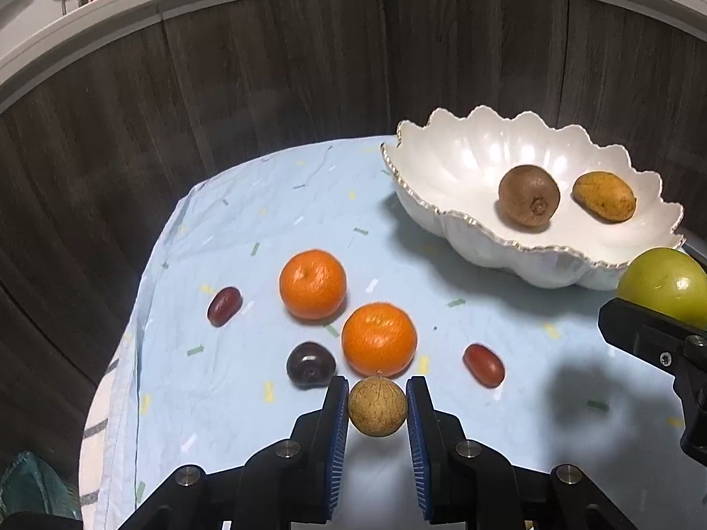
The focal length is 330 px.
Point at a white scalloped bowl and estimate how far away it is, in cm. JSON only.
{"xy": [448, 167], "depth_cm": 34.1}
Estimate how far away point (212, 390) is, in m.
0.196
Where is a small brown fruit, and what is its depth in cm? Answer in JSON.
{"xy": [598, 191], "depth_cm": 26.9}
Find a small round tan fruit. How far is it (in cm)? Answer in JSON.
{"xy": [376, 401], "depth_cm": 11.0}
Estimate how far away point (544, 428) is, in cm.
16.6
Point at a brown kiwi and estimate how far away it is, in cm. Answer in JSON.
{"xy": [530, 196], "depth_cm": 24.8}
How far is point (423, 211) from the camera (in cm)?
22.5
